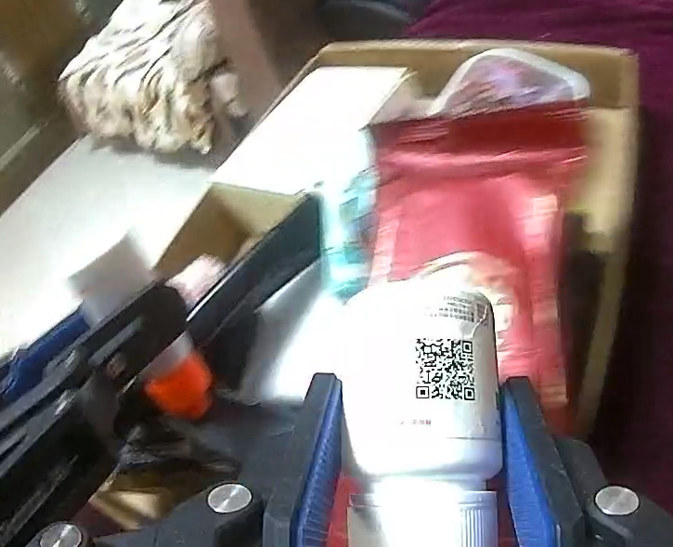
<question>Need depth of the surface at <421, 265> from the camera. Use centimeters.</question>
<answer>17.5 cm.</answer>
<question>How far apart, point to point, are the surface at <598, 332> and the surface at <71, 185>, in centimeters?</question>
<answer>268.7 cm.</answer>
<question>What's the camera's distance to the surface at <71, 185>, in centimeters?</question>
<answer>246.3 cm.</answer>
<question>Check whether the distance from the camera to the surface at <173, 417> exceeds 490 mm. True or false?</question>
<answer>False.</answer>
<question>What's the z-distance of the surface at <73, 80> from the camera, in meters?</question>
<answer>2.242 m.</answer>
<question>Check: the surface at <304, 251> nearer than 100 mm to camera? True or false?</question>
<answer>False.</answer>
